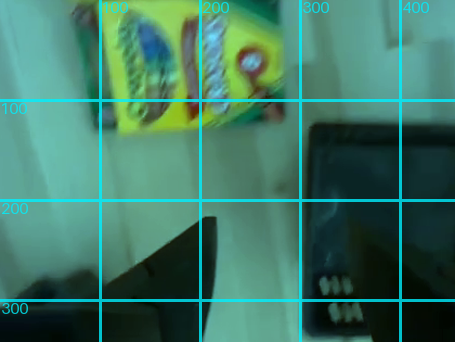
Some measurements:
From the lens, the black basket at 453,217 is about 0.235 m away.
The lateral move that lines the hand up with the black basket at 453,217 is 0.122 m right.
